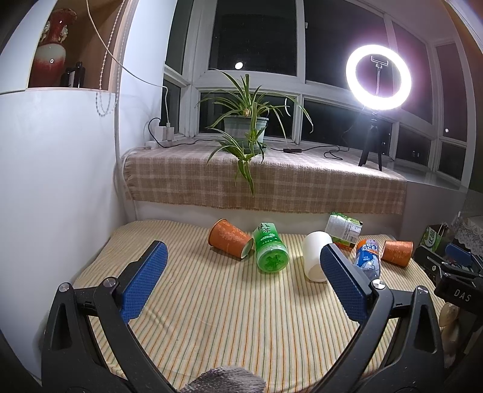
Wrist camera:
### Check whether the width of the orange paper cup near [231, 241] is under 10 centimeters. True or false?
true

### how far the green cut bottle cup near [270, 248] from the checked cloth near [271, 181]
roughly 189 millimeters

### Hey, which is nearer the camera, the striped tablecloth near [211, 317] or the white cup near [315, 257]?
the striped tablecloth

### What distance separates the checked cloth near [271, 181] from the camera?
roughly 475 millimeters

